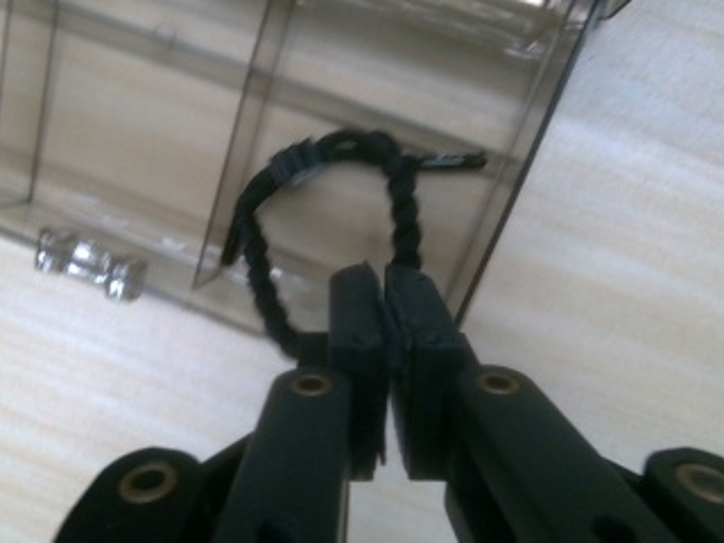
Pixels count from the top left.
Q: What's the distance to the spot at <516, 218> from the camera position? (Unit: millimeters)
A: 146 mm, roughly.
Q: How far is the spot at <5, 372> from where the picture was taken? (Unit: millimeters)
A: Maybe 178 mm.
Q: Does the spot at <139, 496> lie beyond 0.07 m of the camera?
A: No.
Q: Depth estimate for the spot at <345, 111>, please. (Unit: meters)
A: I'd estimate 0.145 m.
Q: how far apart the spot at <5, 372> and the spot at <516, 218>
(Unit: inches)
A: approx 7.5 in
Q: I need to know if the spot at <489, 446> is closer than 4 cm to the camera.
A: No.
